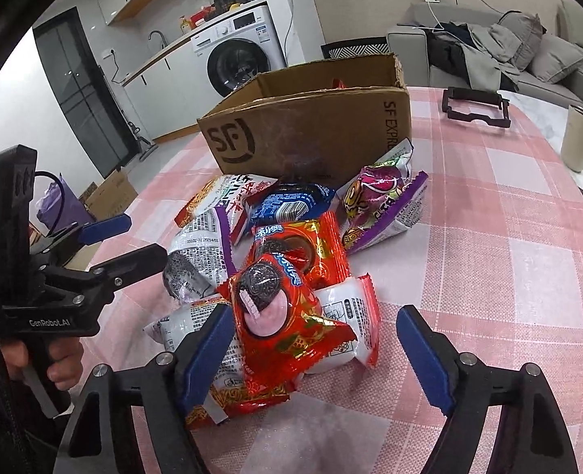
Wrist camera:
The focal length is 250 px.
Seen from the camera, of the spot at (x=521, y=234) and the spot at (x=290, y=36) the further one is the spot at (x=290, y=36).
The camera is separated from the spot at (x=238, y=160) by 25.0 centimetres.
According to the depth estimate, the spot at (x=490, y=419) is 7.9 centimetres from the camera.
